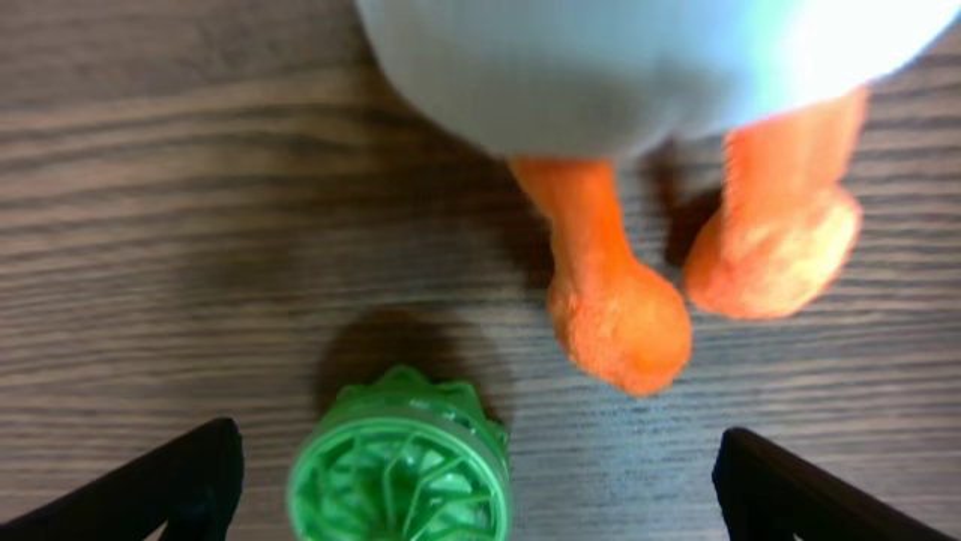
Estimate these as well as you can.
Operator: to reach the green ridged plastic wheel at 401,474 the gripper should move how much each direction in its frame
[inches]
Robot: Left by 0.6 inches, then down by 0.5 inches, then forward by 0.1 inches.
